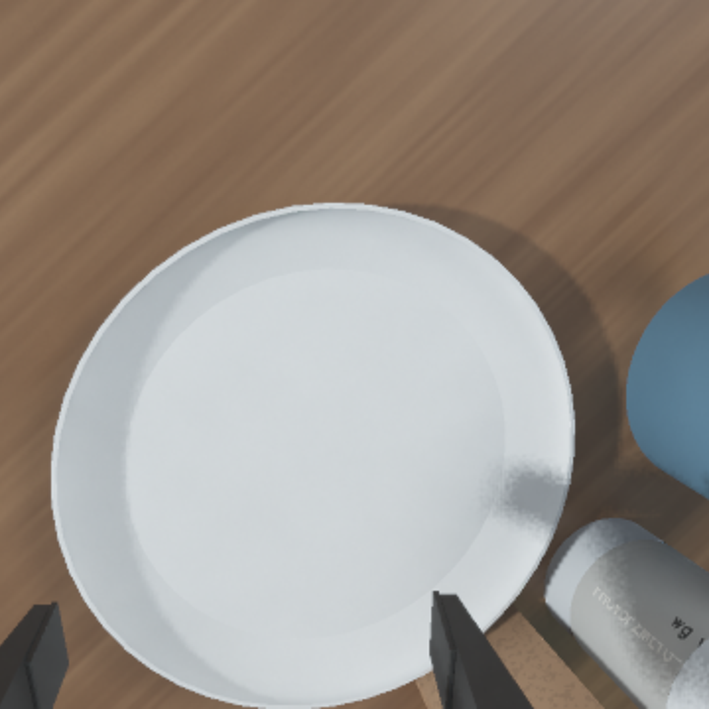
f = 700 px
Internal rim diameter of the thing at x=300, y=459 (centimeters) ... 14.5
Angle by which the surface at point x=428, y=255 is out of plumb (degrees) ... 68
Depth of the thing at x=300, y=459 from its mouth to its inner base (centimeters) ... 0.9
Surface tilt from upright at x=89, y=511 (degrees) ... 68
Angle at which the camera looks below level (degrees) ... 69
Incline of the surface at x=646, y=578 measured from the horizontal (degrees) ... 90
